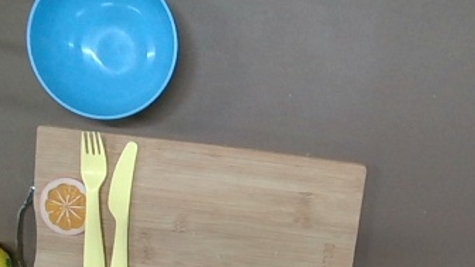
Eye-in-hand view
1. Am I right that the orange at column 62, row 199 is wider than 2.1 centimetres? Write 1 for yes and 0 for no.
1
2. Length of the straight line joining the bamboo cutting board at column 245, row 232 and the orange at column 62, row 199?
Approx. 18.7 centimetres
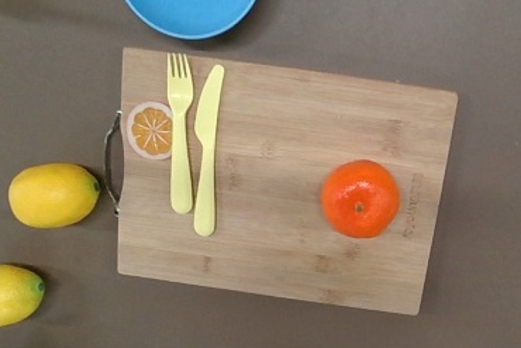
3. Length of the straight line joining the bamboo cutting board at column 292, row 124 and the orange at column 361, row 195?
Approx. 10.8 centimetres
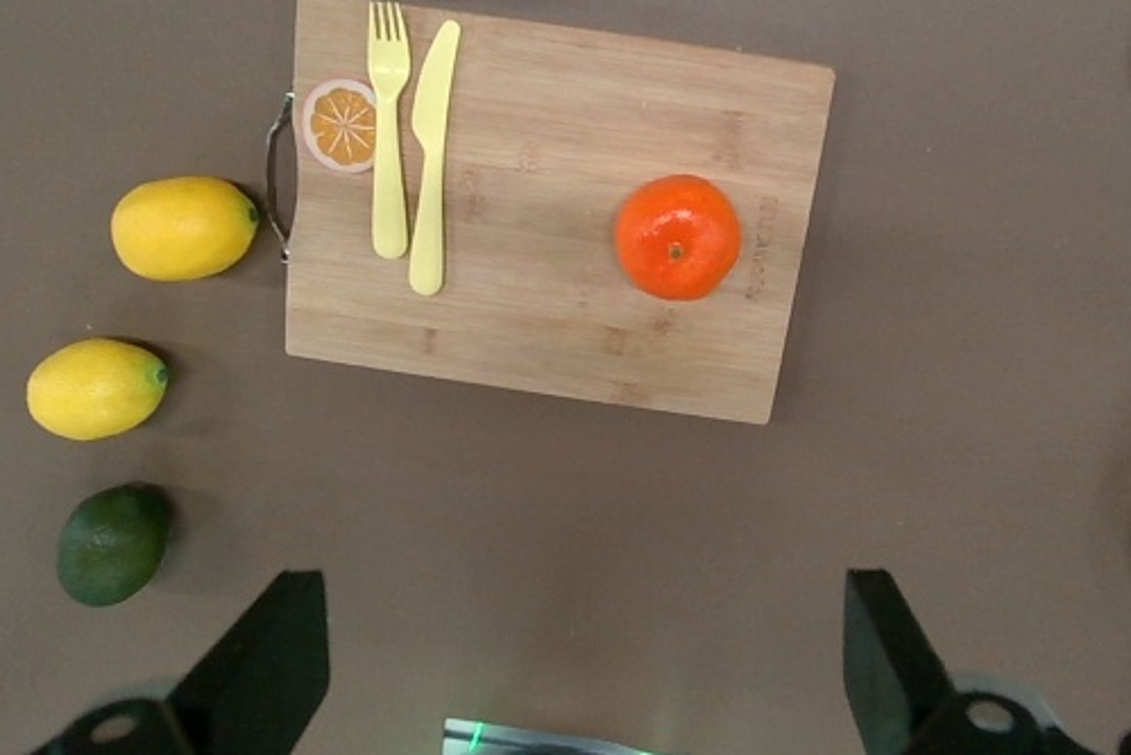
4. Length of the straight line joining the lime at column 116, row 531 and the orange at column 678, row 234?
Approx. 43.3 centimetres
